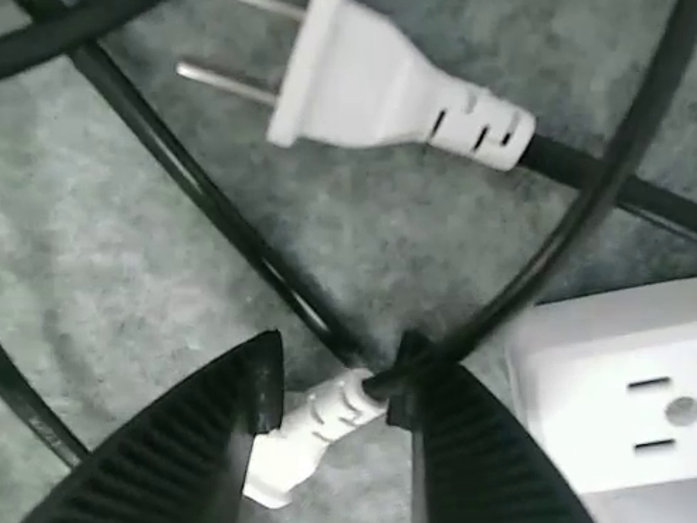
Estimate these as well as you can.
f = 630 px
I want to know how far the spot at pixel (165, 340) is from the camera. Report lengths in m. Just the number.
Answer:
0.125
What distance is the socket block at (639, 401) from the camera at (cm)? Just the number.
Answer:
10.6
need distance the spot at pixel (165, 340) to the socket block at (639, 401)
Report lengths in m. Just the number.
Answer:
0.086
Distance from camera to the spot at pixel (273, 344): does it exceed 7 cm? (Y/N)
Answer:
Y.
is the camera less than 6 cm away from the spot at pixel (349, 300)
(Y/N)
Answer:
N.
